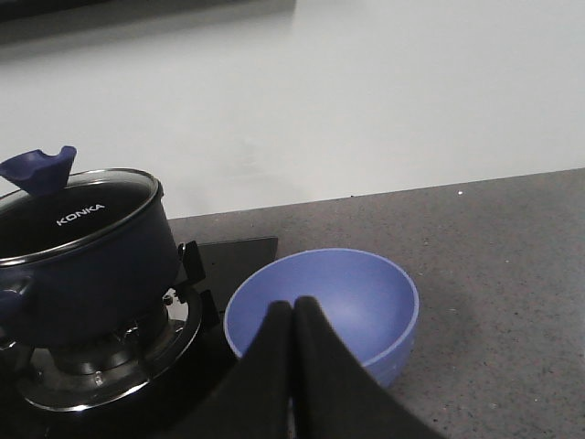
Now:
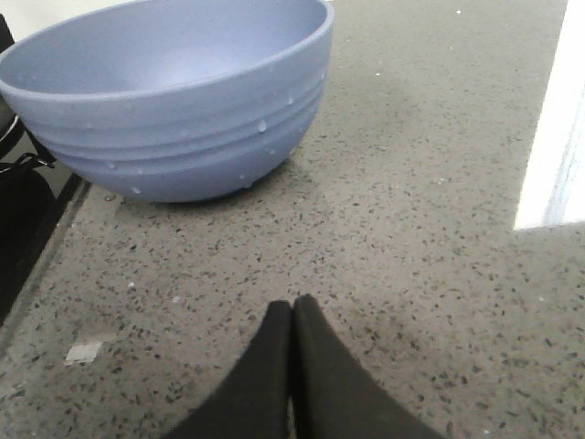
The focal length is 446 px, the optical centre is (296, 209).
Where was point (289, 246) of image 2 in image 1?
out of view
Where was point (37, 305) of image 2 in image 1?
out of view
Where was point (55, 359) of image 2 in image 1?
out of view
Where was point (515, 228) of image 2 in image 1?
out of view
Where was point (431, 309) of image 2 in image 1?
out of view
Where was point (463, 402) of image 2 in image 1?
out of view
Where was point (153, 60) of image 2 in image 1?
[296, 287]
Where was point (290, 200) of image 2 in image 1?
hidden
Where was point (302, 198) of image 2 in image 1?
hidden
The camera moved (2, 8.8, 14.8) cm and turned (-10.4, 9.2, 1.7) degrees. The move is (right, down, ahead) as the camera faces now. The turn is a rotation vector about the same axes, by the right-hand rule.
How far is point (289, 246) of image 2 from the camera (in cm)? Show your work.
Same point in image 1: out of view, so can't triangulate
Estimated depth ~ 18.9 cm
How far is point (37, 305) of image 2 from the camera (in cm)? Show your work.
Same point in image 1: out of view, so can't triangulate
Estimated depth ~ 17.7 cm
